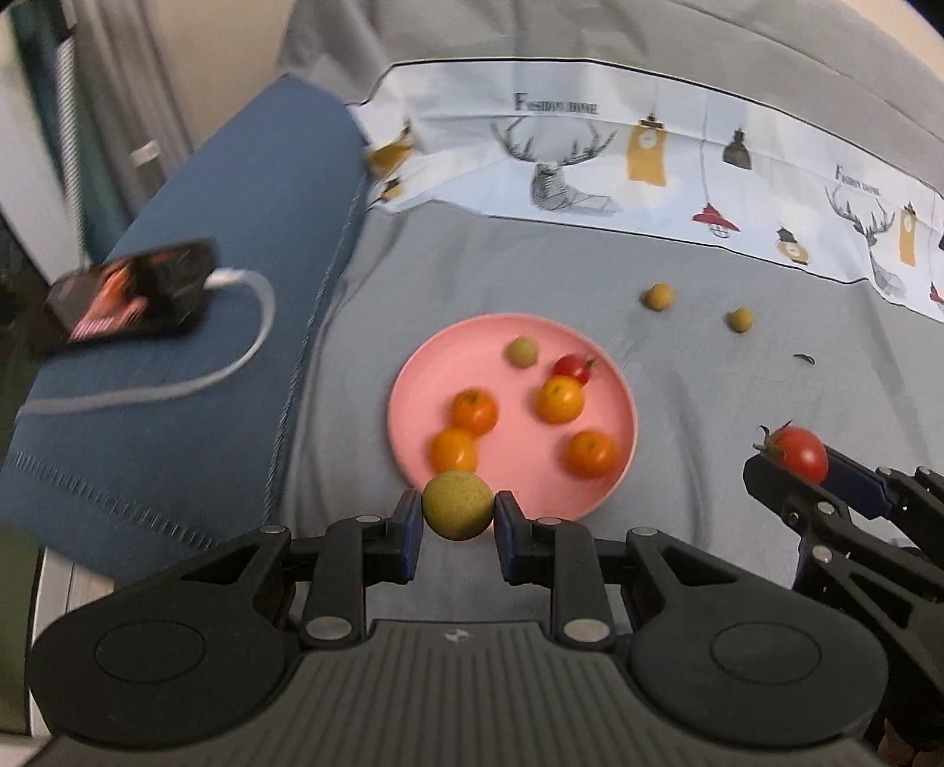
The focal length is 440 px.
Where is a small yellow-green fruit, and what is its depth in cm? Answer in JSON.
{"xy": [458, 505], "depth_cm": 12.9}
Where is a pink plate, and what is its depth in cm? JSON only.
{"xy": [519, 433], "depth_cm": 35.3}
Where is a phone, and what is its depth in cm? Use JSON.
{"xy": [130, 292], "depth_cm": 22.2}
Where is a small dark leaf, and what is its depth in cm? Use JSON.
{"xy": [804, 357], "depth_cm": 39.7}
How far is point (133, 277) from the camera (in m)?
0.23
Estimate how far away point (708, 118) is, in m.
0.50
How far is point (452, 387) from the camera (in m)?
0.37
